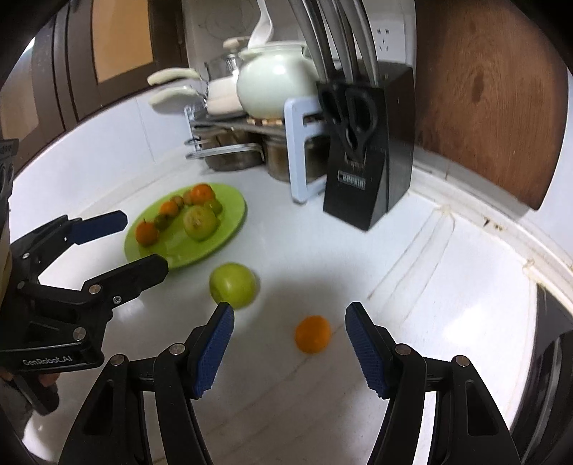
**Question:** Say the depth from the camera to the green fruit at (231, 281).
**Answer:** That's 20.1 cm.

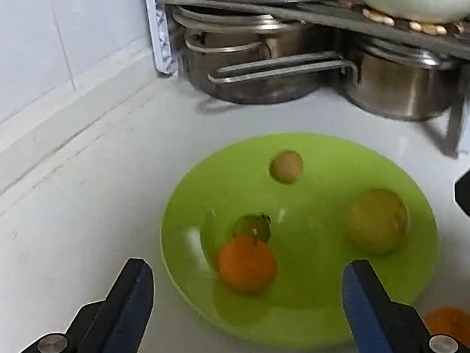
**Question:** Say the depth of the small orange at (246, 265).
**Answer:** That's 26.0 cm.

